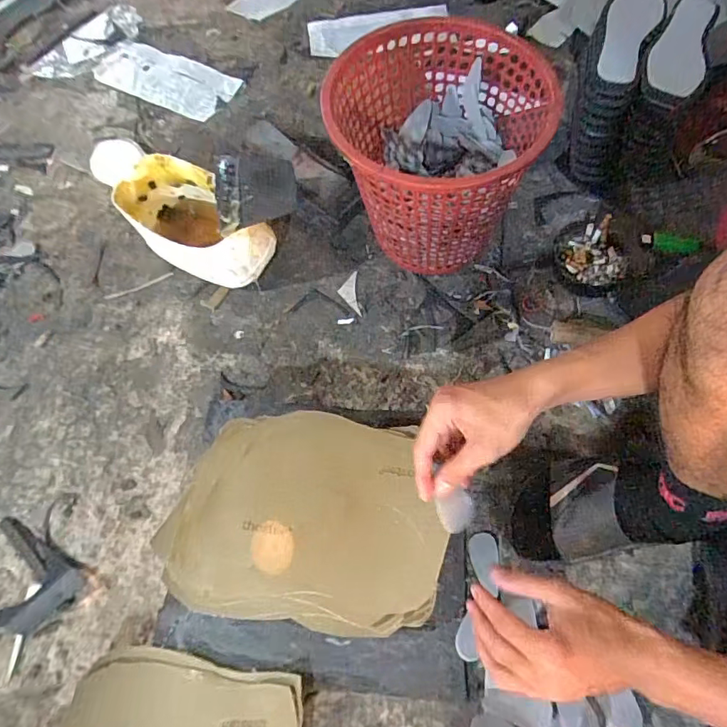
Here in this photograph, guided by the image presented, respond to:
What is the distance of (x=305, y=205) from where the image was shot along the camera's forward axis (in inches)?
29.14

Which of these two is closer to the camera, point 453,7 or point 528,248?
point 528,248

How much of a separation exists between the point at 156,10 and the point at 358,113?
76.9cm

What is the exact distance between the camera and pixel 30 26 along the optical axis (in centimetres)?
107.8

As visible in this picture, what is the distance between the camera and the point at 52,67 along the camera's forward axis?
1014mm

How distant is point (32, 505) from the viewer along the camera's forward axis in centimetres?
65.9

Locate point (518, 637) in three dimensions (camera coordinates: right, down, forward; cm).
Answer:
(12.8, 22.1, 38.9)

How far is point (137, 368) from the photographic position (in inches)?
28.37

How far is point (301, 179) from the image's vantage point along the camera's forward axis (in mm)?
732

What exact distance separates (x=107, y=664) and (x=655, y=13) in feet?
3.612

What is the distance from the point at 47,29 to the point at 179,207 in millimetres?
672

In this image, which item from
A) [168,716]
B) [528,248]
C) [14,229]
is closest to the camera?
[168,716]

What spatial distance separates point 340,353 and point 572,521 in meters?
0.363

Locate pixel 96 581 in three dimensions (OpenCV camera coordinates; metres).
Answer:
(-0.317, 0.261, 0.624)

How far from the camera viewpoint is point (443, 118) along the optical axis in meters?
0.642

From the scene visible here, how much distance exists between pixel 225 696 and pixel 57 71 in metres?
1.158

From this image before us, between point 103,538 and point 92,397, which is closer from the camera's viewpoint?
point 103,538

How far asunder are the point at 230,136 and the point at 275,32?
32.6cm

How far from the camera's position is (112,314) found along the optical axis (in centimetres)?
76.0

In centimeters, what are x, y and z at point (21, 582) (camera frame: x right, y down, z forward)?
(-40.6, 26.1, 63.2)

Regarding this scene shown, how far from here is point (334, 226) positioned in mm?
742

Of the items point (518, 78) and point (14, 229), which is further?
point (14, 229)

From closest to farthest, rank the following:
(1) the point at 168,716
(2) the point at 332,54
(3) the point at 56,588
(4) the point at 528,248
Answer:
(1) the point at 168,716 → (3) the point at 56,588 → (4) the point at 528,248 → (2) the point at 332,54
